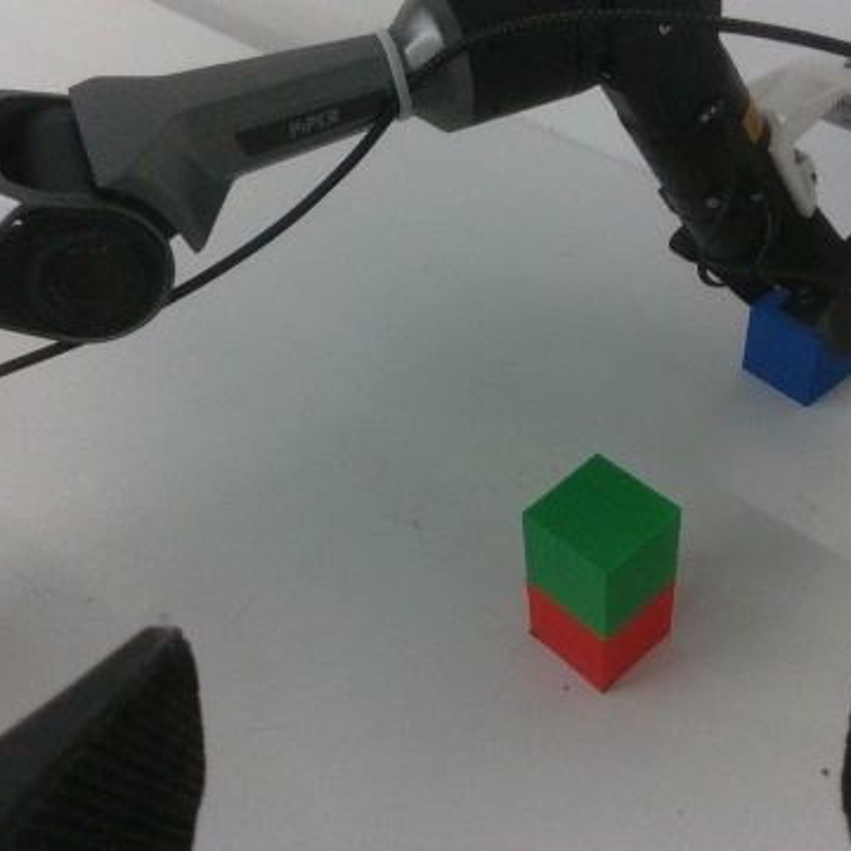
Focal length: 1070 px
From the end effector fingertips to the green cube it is 34 cm.
